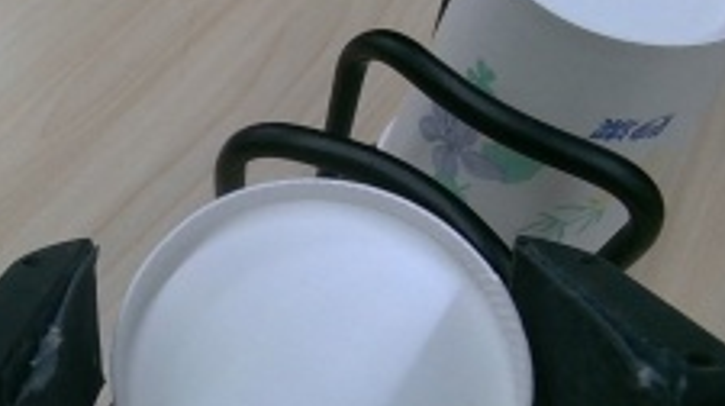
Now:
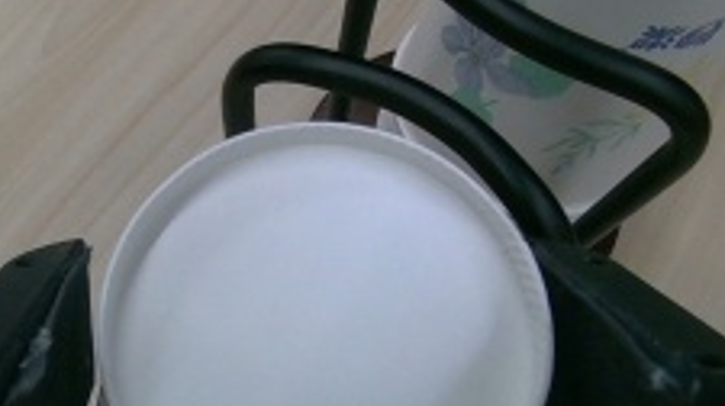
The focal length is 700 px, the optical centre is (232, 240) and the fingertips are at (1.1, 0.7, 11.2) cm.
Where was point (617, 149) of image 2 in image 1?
[583, 232]
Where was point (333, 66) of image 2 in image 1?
[321, 143]
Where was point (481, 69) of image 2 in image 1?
[456, 156]
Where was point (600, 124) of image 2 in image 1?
[567, 208]
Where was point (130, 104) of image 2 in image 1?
[125, 185]
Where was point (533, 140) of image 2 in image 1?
[506, 223]
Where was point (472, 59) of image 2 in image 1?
[447, 146]
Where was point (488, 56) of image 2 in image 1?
[462, 143]
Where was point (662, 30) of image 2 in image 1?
[617, 123]
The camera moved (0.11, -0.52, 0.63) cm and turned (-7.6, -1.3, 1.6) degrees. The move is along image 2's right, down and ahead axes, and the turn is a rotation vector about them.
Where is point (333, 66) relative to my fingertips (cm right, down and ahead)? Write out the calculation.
Match in image 1: (321, 143)
Lens distortion: small
Without the rotation = (321, 143) rotated by (7.6, 1.3, -1.6) degrees = (336, 43)
Shift in y = 43 - 66 = -23 px
Pixels from centre = 43 - 240 = -197 px
Depth = (focal length * move down - pixels from centre * move ahead) / shift = (700 * (-0.52) - (-197) * 0.63) / (-23) = (-364 - (-124.11)) / (-23) = -239.89 / (-23) = 10.4 cm
Right of the camera = (x - centre x) * depth / focal length = (333 - 232) * 10.4 / 700 = 1.5 cm
Down from the camera = (y - centre y) * depth / focal length = (66 - 240) * 10.4 / 700 = -2.6 cm
From the fingertips = (right, down, depth) - fingertips = (1.5, -2.6, 10.4) - (1.1, 0.7, 11.2) = (0.4, -3.3, -0.8) cm
Would closing now pinch that exact spot? no
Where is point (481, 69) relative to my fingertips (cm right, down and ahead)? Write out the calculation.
Match in image 1: (456, 156)
Lens distortion: small
Without the rotation = (456, 156) rotated by (7.6, 1.3, -1.6) degrees = (476, 52)
Shift in y = 52 - 69 = -17 px
Pixels from centre = 52 - 240 = -188 px
Depth = (focal length * move down - pixels from centre * move ahead) / shift = (700 * (-0.52) - (-188) * 0.63) / (-17) = (-364 - (-118.44)) / (-17) = -245.56 / (-17) = 14.4 cm
Right of the camera = (x - centre x) * depth / focal length = (481 - 232) * 14.4 / 700 = 5.1 cm
Down from the camera = (y - centre y) * depth / focal length = (69 - 240) * 14.4 / 700 = -3.5 cm
From the fingertips = (right, down, depth) - fingertips = (5.1, -3.5, 14.4) - (1.1, 0.7, 11.2) = (4.0, -4.2, 3.2) cm
Would closing now pinch that exact spot? no
